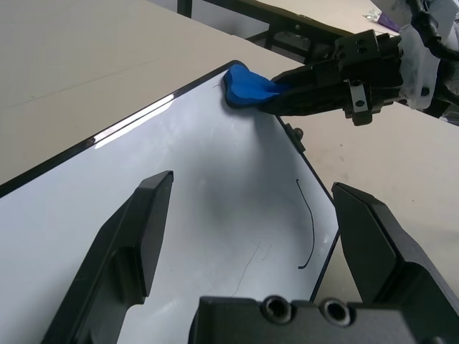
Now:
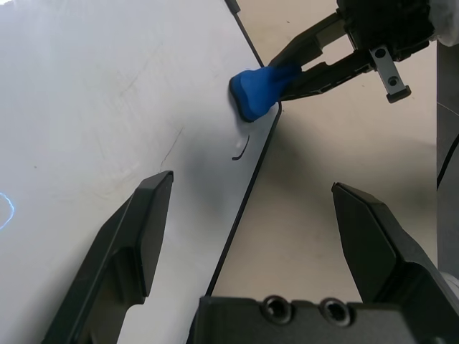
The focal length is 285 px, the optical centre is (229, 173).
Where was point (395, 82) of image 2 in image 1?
moved
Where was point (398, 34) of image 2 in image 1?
moved
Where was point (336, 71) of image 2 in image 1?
moved
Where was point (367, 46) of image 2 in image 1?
moved
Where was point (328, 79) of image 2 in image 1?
moved
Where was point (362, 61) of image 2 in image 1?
moved
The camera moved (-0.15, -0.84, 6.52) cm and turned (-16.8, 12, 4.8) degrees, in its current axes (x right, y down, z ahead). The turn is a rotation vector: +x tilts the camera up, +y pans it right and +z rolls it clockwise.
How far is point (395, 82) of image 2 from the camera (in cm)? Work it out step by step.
Same point in image 1: it moved, so can't triangulate
Estimated depth ≈ 18.4 cm
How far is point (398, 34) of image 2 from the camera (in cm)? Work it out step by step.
Same point in image 1: it moved, so can't triangulate
Estimated depth ≈ 18.0 cm
